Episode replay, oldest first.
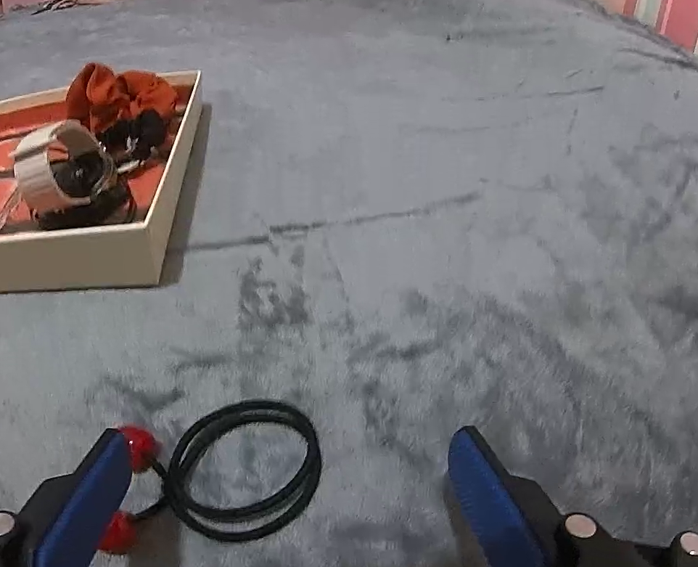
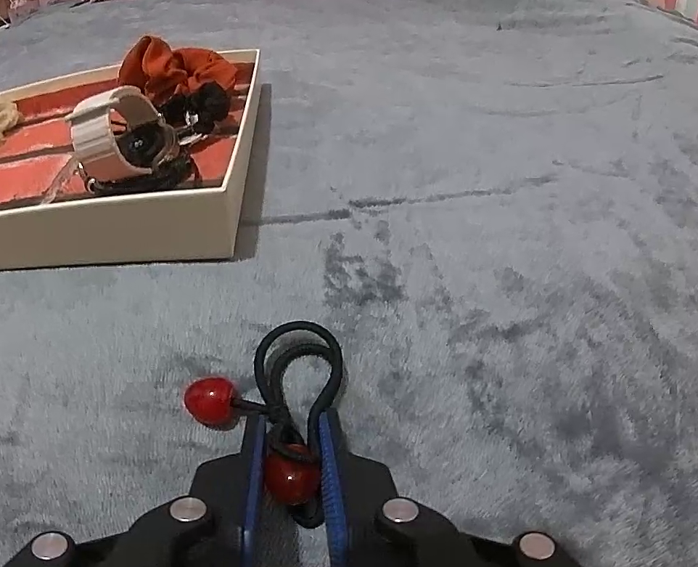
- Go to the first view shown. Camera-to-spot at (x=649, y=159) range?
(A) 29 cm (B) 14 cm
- A
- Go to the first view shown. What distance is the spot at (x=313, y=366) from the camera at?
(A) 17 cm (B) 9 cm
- A
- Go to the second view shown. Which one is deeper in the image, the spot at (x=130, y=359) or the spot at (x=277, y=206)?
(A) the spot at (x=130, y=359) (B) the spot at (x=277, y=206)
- B
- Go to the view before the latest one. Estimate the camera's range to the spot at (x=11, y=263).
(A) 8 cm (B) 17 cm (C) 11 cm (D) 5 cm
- B
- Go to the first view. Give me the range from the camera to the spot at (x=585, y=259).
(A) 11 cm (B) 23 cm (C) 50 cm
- B
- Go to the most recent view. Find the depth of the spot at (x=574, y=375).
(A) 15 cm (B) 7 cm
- A
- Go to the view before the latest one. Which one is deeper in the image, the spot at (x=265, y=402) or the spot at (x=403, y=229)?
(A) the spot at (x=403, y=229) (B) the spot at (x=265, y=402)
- A
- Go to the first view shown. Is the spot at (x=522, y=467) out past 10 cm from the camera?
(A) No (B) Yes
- B
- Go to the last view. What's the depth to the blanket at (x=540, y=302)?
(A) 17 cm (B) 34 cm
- A
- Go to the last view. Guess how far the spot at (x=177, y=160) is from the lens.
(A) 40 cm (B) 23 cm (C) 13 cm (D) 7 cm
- B
